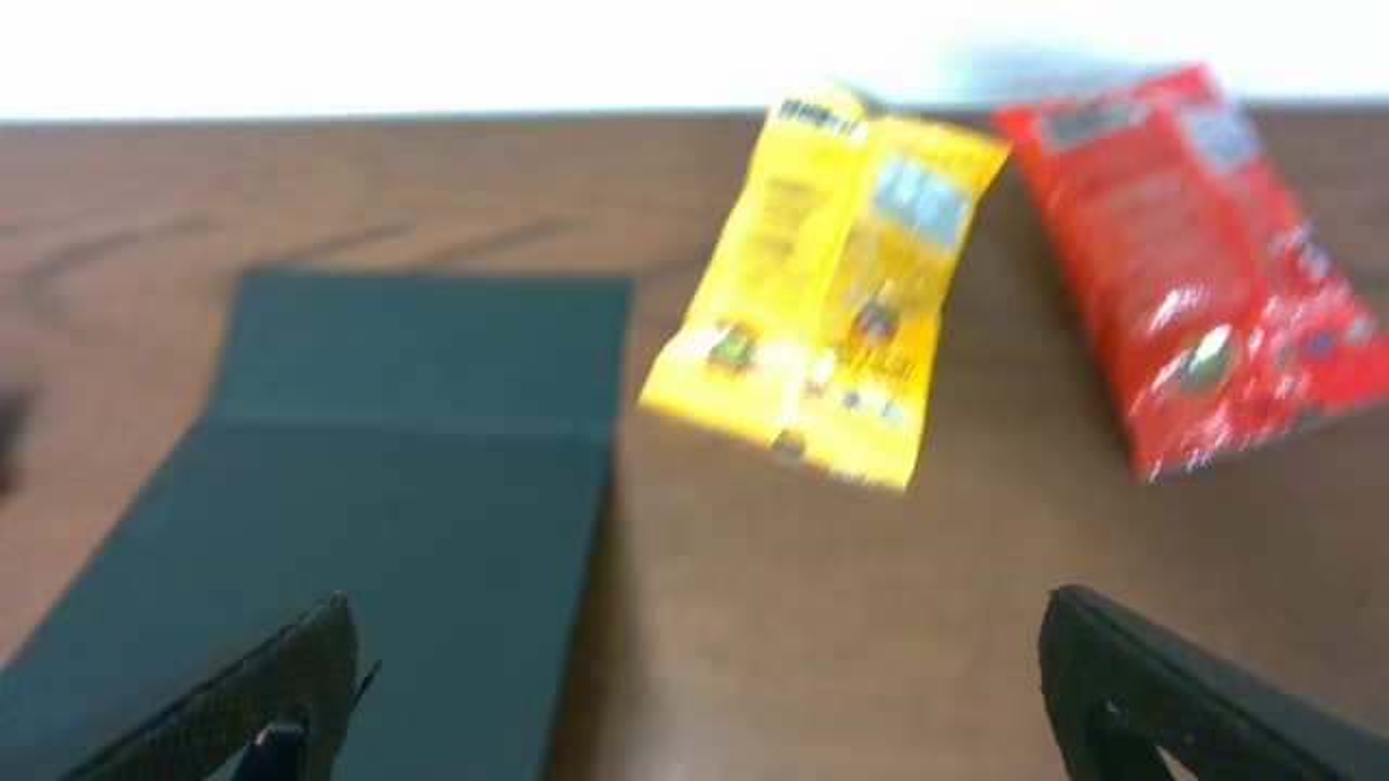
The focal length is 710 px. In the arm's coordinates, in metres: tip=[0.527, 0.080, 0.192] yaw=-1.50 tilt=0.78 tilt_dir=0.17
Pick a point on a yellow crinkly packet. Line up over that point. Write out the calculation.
Yellow crinkly packet: pixel (836, 283)
Spot straight below the gripper: (737, 642)
Error right in the picture ~ 0.043 m
Error up in the picture ~ 0.139 m
Picture right, in the arm's axes = (cos(yaw), sin(yaw)) = (cos(-1.50), sin(-1.50)) = (0.071, -0.997)
Picture up, in the arm's axes = (-sin(yaw), cos(yaw)) = (0.997, 0.071)
Move = error right * picture right + error up * picture up = 0.043 * (0.071, -0.997) + 0.139 * (0.997, 0.071) = (0.142, -0.033) m
Target = tip + move = (0.527, 0.080) + (0.142, -0.033) = (0.669, 0.047) m
Length of the move = sqrt(0.142**2 + (-0.033)**2) = 0.146 m
Already lined up (within 0.02 m)? 0.146 >= 0.02, so no
